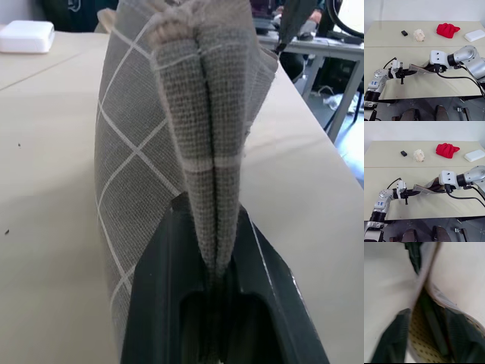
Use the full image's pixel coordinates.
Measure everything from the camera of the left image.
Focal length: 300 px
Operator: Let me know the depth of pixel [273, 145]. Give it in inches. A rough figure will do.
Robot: about 12 inches
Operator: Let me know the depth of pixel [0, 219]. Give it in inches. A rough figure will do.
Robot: about 7 inches
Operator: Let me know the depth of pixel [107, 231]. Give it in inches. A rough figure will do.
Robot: about 5 inches
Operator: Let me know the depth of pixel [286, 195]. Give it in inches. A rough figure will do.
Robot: about 9 inches
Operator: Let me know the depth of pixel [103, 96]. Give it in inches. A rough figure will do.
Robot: about 6 inches
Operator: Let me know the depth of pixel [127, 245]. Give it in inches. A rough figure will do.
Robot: about 4 inches
